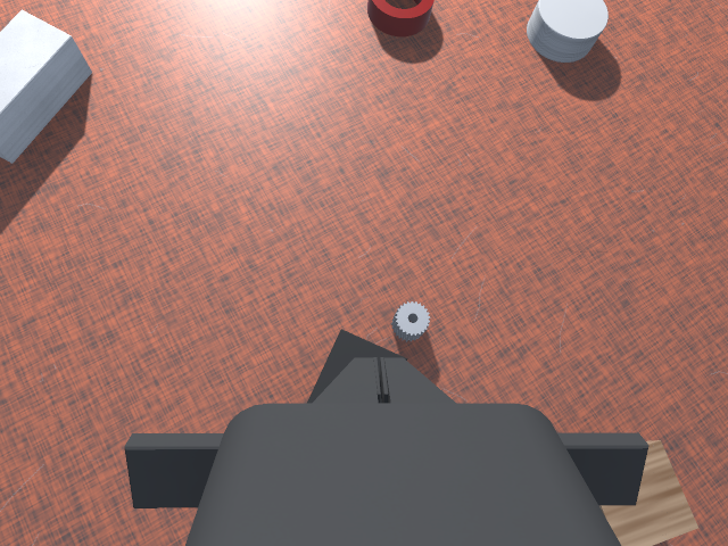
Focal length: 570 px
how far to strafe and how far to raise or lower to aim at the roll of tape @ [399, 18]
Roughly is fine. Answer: 3cm to the right and 13cm up
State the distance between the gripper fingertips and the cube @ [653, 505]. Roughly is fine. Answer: 20cm
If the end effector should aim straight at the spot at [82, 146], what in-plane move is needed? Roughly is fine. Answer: 19cm to the left and 4cm up
